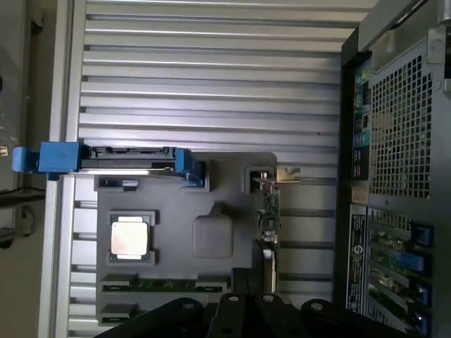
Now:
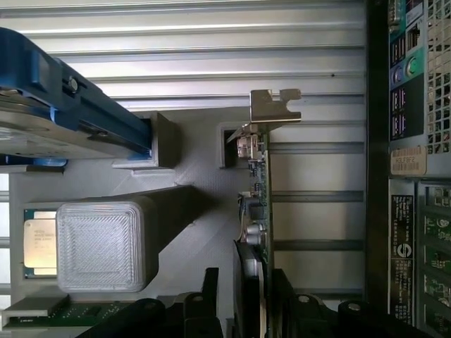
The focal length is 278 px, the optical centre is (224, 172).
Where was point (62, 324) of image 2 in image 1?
[140, 290]
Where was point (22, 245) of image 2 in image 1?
[109, 239]
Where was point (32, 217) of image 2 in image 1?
[117, 220]
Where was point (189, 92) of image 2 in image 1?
[223, 140]
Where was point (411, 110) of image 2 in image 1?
[363, 164]
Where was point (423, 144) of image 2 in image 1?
[367, 186]
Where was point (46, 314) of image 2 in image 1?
[128, 284]
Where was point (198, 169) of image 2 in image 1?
[229, 192]
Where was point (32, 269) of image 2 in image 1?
[116, 255]
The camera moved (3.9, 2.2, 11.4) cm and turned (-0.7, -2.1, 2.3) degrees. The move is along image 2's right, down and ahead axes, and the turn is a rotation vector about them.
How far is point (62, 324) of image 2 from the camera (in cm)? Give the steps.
Same point in image 1: (140, 290)
Lens distortion: small
Corrected for the turn = (140, 290) rotated by (0.7, 2.1, -2.3) degrees = (156, 288)
Shift in x = 156 - 62 = 94 px
Pixels from centre = 156 - 224 = -68 px
Depth = (focal length * move right - pixels from centre * move ahead) / shift = (278 * 3.9 - (-68) * 11.4) / 94 = (1084.2 - (-775.2)) / 94 = 1859.4 / 94 = 19.8 cm
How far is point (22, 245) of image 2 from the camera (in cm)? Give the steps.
Same point in image 1: (109, 239)
Lens distortion: small
Corrected for the turn = (109, 239) rotated by (0.7, 2.1, -2.3) degrees = (124, 239)
Shift in x = 124 - 22 = 102 px
Pixels from centre = 124 - 224 = -100 px
Depth = (focal length * move right - pixels from centre * move ahead) / shift = (278 * 3.9 - (-100) * 11.4) / 102 = (1084.2 - (-1140)) / 102 = 2224.2 / 102 = 21.8 cm
